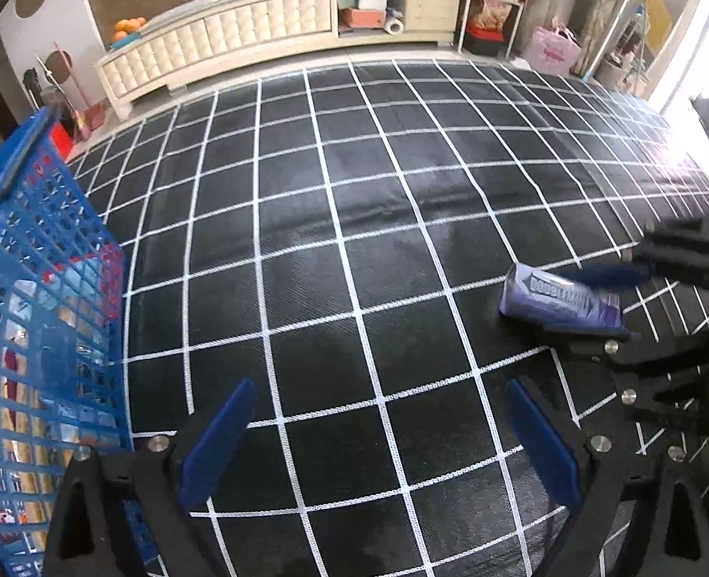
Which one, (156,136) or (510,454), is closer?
(510,454)

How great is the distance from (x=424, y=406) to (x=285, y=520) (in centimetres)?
9.1

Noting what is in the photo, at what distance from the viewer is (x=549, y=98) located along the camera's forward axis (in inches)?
10.65

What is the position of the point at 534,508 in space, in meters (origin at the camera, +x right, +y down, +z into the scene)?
(0.091, 0.116, 0.113)

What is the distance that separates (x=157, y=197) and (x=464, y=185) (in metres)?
0.236

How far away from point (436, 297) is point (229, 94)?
30.2cm

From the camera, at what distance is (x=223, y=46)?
3.140 feet

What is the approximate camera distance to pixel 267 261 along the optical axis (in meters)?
0.179

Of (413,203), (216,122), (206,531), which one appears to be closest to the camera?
(206,531)

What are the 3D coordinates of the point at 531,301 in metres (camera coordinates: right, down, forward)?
(0.092, 0.007, 0.145)

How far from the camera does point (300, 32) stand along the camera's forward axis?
997 millimetres

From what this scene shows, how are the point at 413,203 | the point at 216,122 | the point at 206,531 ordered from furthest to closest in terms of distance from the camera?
1. the point at 216,122
2. the point at 413,203
3. the point at 206,531

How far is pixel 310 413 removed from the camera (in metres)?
0.143

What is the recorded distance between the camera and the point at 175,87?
1.043 meters

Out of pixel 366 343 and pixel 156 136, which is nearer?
pixel 366 343

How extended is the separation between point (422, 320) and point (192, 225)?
0.163 m

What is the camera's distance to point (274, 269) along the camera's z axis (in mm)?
177

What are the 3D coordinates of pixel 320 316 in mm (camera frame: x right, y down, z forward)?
(-18, 15, 163)

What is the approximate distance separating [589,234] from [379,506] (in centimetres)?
22.7

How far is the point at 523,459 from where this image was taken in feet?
0.414

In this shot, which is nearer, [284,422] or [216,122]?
[284,422]

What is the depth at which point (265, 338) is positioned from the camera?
159mm

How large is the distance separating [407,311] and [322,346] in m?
0.048
